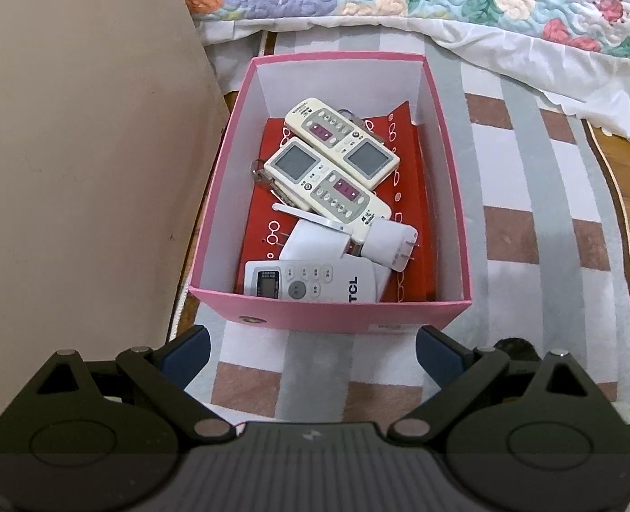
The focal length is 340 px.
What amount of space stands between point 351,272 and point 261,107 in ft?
0.766

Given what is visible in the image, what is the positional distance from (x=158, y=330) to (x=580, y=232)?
512 mm

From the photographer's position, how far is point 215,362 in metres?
0.318

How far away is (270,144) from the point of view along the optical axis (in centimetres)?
39.9

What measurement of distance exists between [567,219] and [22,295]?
1.786 ft

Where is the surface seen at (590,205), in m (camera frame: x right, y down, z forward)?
(0.378, -0.069, 0.355)

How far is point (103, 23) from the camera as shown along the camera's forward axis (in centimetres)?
17.5

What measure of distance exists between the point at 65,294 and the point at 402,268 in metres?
0.283

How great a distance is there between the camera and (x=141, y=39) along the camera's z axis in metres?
0.230

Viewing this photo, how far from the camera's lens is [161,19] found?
24.8 cm

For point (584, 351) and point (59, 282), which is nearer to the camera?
point (59, 282)

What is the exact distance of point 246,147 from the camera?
1.151 ft

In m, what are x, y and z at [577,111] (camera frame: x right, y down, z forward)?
(0.429, -0.235, 0.399)

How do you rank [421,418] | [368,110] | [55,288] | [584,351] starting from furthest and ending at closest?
1. [368,110]
2. [584,351]
3. [55,288]
4. [421,418]

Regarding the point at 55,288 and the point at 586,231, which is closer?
the point at 55,288

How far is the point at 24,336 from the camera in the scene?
0.153 meters

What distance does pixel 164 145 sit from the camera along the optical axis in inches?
12.50

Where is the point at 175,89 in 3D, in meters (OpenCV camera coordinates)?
(-0.149, -0.179, 0.317)

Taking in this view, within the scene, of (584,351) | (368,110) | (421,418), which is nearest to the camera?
(421,418)

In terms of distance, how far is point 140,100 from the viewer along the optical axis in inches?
10.32

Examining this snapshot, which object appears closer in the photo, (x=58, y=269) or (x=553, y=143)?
(x=58, y=269)

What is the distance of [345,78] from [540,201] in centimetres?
28.4

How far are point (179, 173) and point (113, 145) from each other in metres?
0.118
